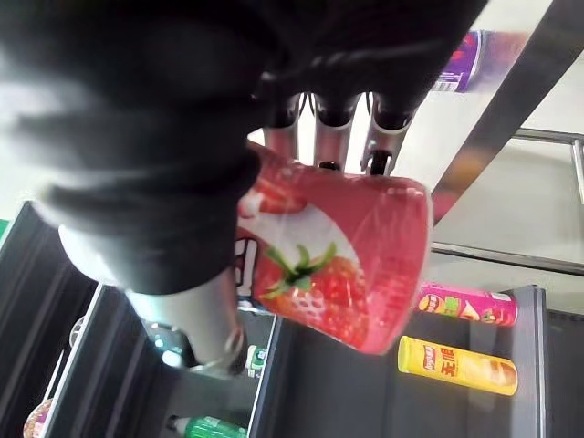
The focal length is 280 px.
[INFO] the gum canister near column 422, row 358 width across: 2.7 inches
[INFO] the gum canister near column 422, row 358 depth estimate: 23.1 inches
